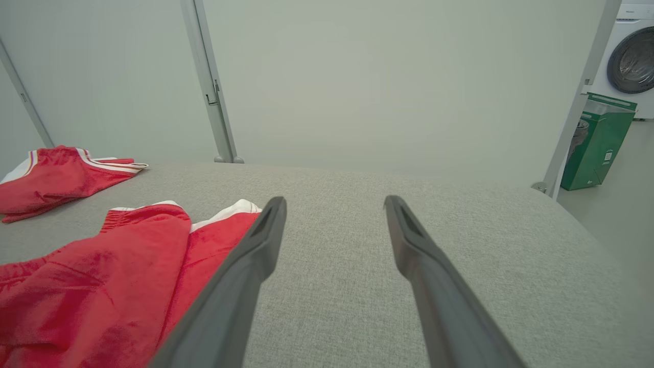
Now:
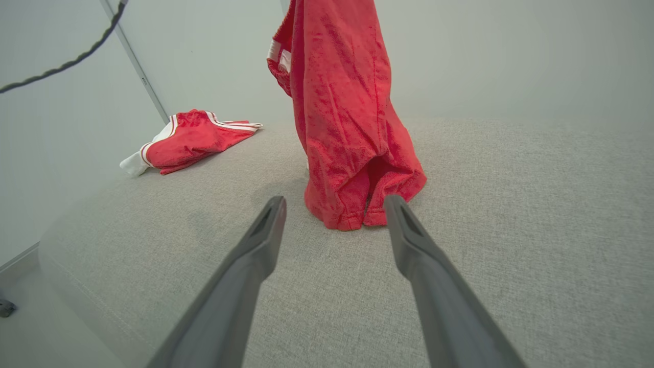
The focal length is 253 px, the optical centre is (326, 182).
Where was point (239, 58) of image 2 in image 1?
[141, 87]
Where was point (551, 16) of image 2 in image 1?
[422, 87]
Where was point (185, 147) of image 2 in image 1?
[35, 193]
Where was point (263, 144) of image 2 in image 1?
[138, 191]
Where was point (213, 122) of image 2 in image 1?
[85, 161]
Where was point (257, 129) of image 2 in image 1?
[140, 170]
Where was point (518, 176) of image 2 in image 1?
[368, 236]
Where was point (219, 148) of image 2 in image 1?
[85, 193]
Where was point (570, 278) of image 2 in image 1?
[383, 347]
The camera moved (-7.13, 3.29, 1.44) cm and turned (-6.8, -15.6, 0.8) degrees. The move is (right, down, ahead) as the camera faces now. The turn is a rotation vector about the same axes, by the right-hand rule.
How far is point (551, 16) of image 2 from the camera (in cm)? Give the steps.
Same point in image 1: (422, 87)
Lens distortion: too large to triangulate
Depth by eye: about 48.6 cm
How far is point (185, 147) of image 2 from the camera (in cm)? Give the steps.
Same point in image 1: (35, 193)
Lens distortion: too large to triangulate
Depth by eye: about 42.1 cm
